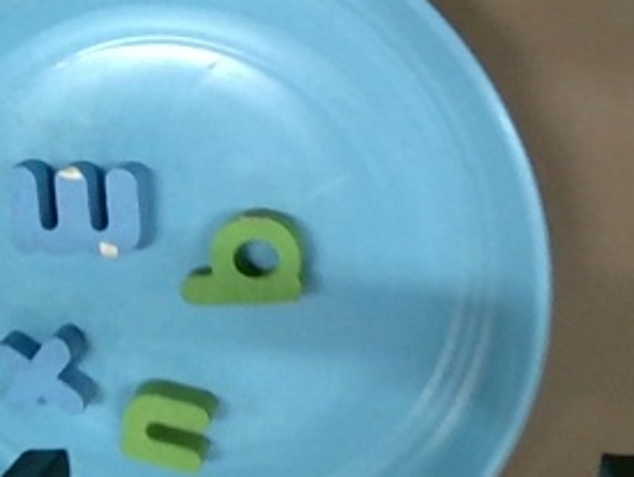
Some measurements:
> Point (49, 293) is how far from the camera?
about 25.6cm
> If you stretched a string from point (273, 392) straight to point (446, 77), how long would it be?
about 10.4cm
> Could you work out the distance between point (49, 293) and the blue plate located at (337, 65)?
about 10.4cm
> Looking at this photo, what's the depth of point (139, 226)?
about 23.9cm
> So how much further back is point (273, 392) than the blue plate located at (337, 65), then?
about 3.4cm
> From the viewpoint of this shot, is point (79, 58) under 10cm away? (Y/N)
N
